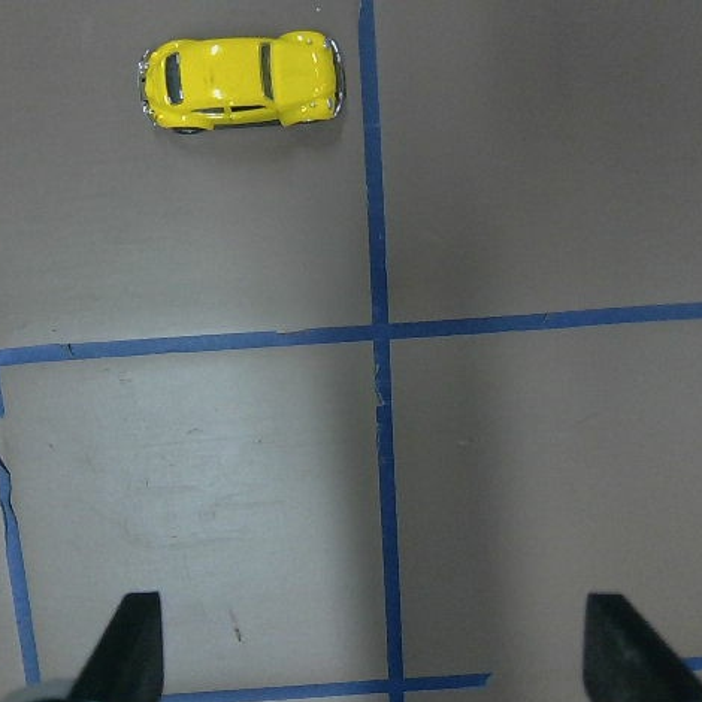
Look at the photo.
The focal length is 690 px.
Operator: What side-to-side motion aligns the claw with the yellow beetle car?
a: 6.5 centimeters right b: 6.5 centimeters left
Robot: b
Operator: vertical offset, wrist-cam image, gripper line to the yellow beetle car
a: 18.6 centimeters down b: 18.6 centimeters up
Robot: b
Operator: How far is the yellow beetle car in front of your fingers, counting only the gripper's forward direction?
a: 23.7 centimeters b: 14.8 centimeters c: 37.9 centimeters d: 9.3 centimeters
Robot: a
